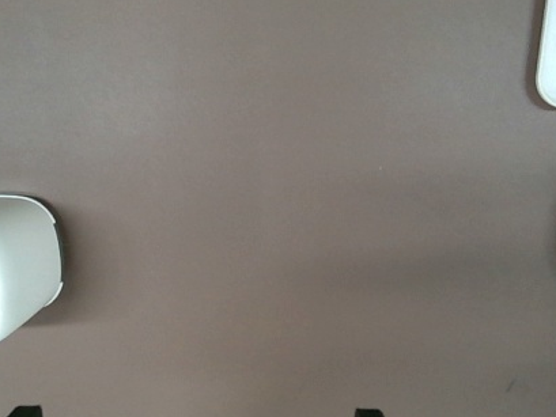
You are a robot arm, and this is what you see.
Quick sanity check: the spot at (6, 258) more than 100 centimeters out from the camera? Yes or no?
no

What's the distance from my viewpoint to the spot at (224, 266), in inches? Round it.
24

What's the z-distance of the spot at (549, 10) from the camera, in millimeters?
598

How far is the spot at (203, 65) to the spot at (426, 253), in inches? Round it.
13

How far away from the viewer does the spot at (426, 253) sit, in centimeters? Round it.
63

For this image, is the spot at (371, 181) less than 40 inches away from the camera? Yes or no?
yes

